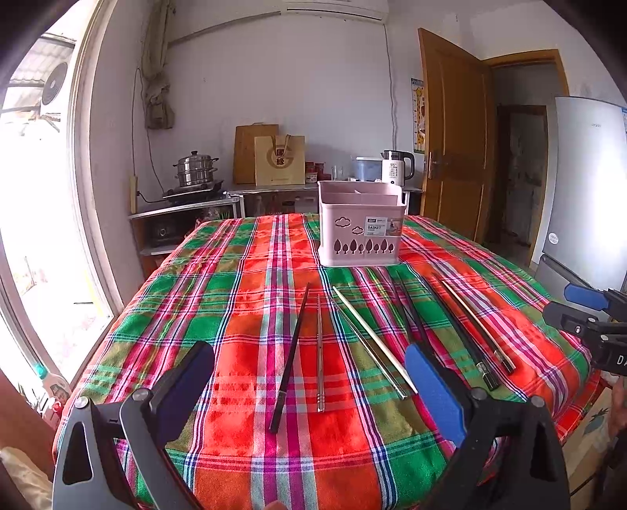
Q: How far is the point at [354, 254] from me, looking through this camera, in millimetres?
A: Roughly 419 millimetres.
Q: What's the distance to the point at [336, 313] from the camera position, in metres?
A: The depth is 0.302 metres.
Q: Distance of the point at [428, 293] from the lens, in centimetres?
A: Approximately 33.8 centimetres.
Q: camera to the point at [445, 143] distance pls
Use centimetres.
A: Somewhere near 125.6 centimetres.
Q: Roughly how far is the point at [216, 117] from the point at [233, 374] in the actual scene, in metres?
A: It comes to 1.822 metres.
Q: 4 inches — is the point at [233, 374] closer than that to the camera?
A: Nope.
